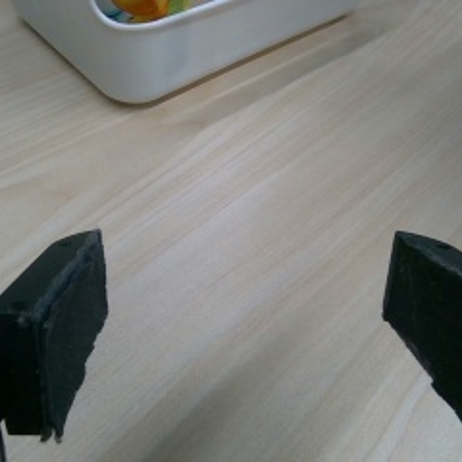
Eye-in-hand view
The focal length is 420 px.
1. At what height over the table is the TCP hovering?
around 56 millimetres
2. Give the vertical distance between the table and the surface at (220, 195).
around 0 millimetres
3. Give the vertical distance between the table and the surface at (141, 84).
around 20 millimetres
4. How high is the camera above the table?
around 153 millimetres
